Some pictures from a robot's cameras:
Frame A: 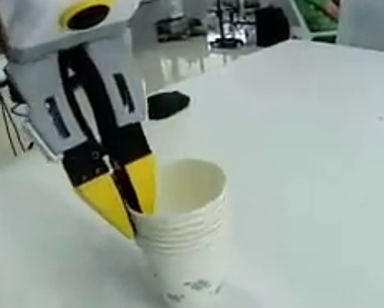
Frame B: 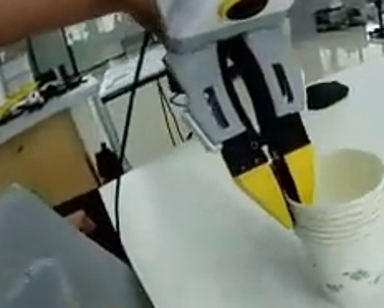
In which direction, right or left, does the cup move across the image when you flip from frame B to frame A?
Left.

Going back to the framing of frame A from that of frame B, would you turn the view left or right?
Right.

